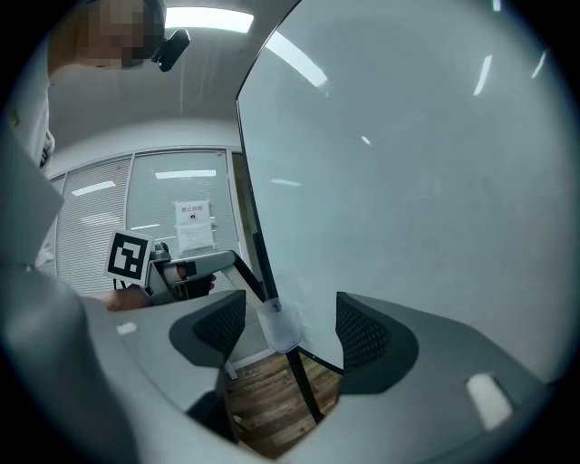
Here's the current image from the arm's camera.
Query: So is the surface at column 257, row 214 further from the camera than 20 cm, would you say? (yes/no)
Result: yes
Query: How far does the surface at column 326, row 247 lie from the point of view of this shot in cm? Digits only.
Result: 18.8
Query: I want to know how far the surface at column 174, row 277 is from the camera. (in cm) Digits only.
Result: 14.9
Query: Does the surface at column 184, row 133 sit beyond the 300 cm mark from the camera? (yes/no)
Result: no
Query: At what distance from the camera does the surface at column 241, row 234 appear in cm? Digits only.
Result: 132.6
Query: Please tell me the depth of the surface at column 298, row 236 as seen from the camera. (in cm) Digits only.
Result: 23.3
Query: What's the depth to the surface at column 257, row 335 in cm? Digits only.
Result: 116.5
